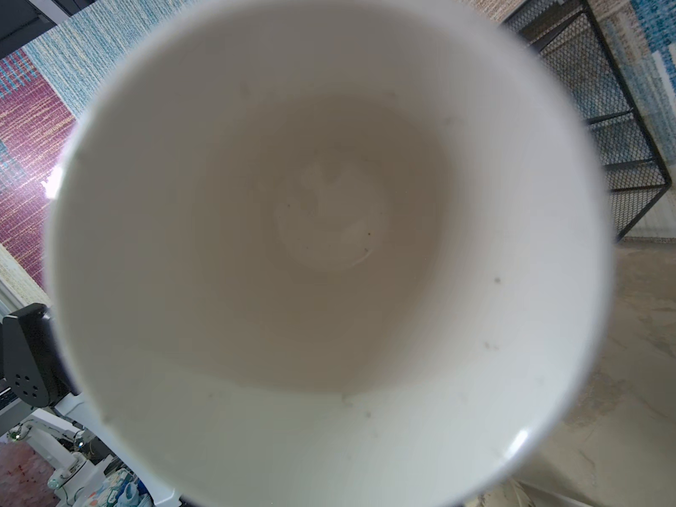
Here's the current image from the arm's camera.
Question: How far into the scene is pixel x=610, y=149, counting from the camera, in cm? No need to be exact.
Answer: Pixel x=610, y=149 sits about 44 cm away.

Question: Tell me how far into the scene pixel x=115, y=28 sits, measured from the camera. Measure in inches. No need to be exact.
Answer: The depth is 24 in.

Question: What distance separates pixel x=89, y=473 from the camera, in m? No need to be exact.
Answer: Maybe 1.03 m.

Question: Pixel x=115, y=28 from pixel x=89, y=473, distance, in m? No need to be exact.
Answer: It comes to 1.34 m.

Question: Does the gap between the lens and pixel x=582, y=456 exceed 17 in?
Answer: No.

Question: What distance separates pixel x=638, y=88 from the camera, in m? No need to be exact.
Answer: Roughly 0.38 m from the viewpoint.

